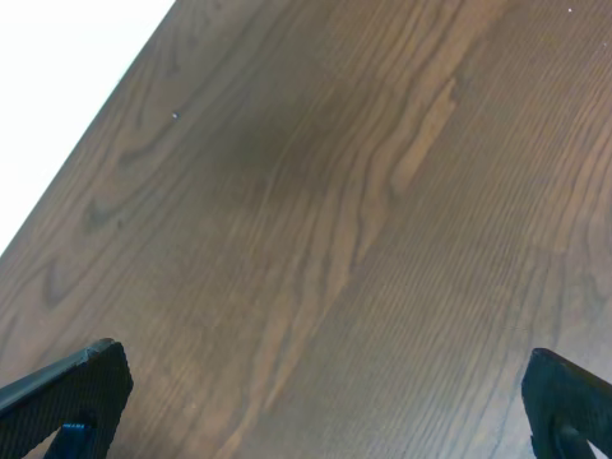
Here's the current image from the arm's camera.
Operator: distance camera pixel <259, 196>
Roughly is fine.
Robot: It's roughly 41 cm from the lens.
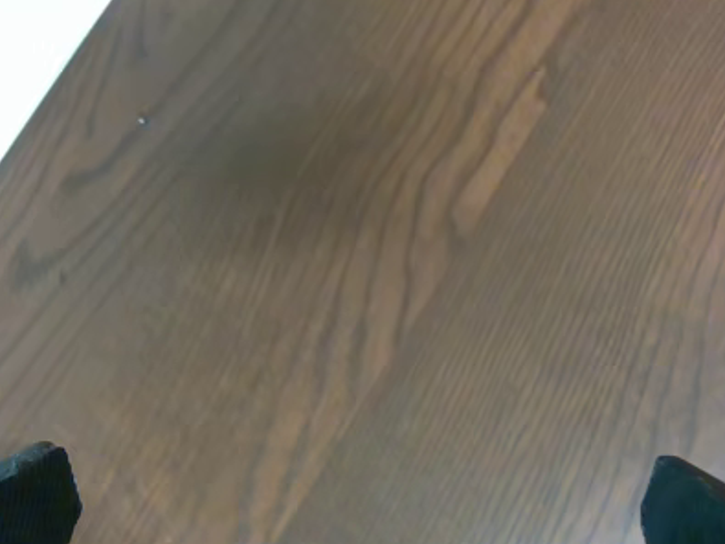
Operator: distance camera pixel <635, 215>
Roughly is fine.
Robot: It's roughly 35 cm from the lens.
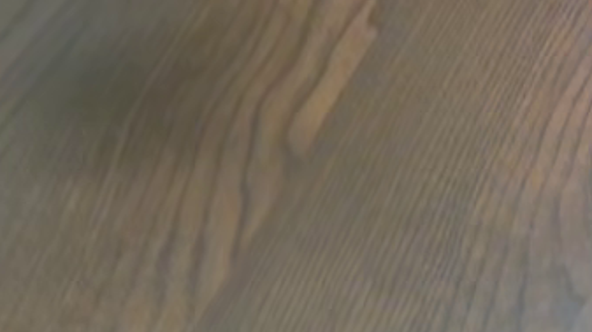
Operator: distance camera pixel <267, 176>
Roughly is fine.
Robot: It's roughly 38 cm from the lens.
